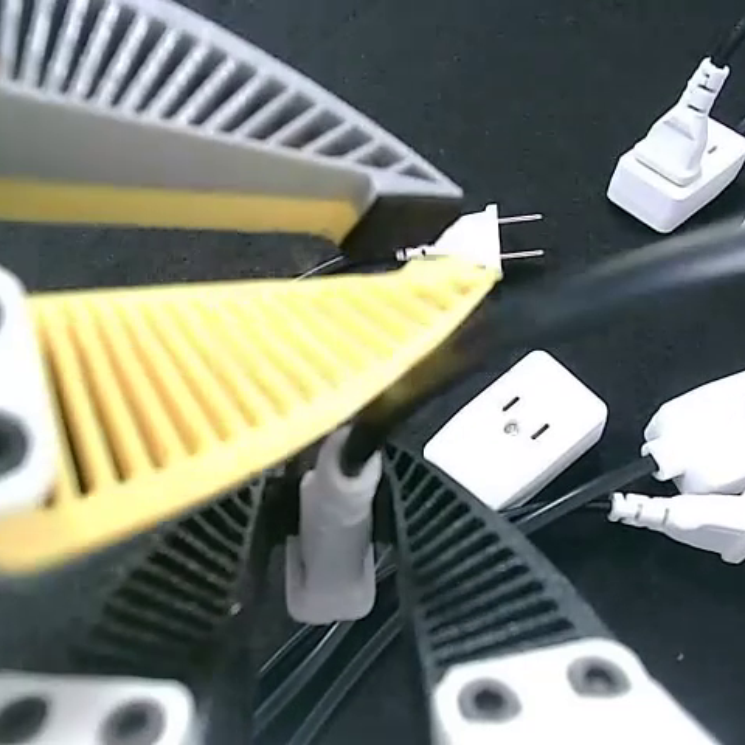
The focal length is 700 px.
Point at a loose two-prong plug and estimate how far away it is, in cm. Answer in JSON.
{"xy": [714, 520], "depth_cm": 18.9}
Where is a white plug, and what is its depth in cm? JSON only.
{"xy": [331, 536], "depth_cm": 10.9}
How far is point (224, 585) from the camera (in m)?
0.09
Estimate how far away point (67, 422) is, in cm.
6.6
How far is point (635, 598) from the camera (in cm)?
19.4
